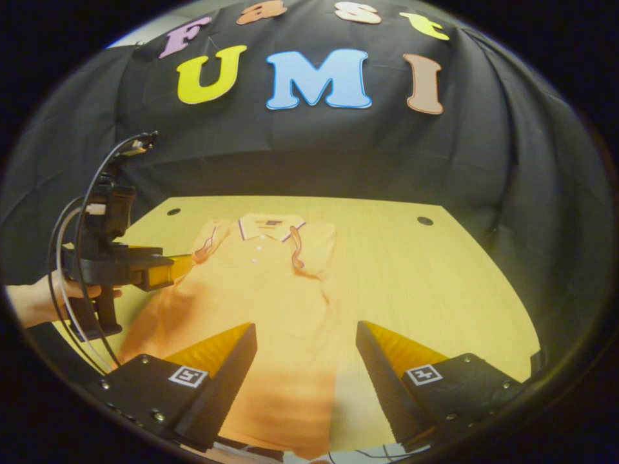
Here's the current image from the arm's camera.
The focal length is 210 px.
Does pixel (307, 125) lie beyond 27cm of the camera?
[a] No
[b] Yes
[b] Yes

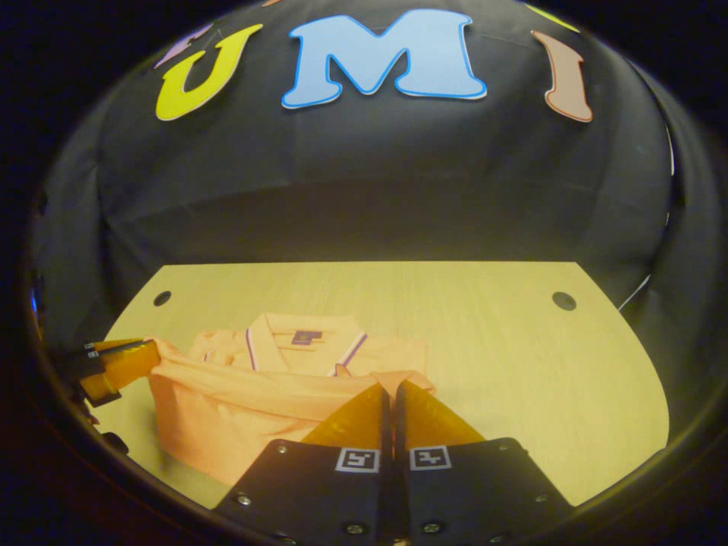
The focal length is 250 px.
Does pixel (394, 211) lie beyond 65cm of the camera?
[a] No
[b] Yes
[a] No

